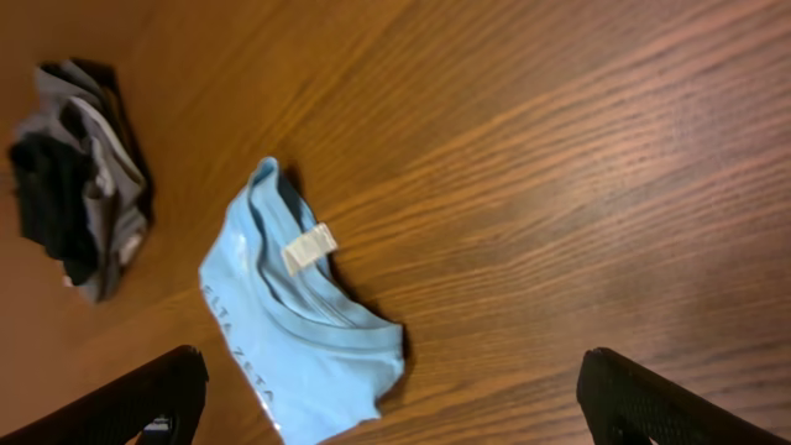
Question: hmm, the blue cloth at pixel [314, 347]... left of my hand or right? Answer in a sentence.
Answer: I'd say left.

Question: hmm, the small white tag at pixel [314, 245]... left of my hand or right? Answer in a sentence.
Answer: I'd say left.

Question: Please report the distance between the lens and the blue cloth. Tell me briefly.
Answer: Looks like 31.4 cm.

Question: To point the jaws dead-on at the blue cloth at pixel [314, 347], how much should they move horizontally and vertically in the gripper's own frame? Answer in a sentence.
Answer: The sideways and vertical offset from the gripper's axis to the blue cloth at pixel [314, 347] is 6.2 cm to the left and 15.0 cm down.

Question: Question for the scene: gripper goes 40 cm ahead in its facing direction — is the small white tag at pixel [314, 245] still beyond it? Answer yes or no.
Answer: No.

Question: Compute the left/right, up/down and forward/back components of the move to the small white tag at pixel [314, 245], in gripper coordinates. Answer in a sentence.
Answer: It's 7.0 cm to the left, 9.6 cm down and 24.1 cm forward.

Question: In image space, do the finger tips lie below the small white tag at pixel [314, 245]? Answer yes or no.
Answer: Yes.

